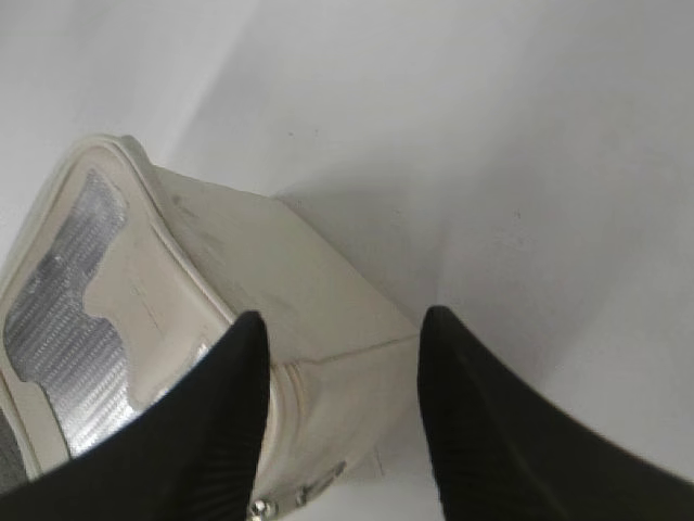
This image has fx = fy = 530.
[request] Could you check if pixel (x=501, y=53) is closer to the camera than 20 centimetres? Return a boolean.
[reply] False
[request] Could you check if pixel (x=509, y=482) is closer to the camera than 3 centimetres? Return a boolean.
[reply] False
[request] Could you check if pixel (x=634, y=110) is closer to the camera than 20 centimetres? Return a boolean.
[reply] False
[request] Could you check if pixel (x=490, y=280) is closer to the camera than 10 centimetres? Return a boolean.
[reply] False
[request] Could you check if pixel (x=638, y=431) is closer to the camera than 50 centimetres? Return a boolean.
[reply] True
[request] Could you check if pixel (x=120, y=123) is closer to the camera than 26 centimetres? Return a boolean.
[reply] False
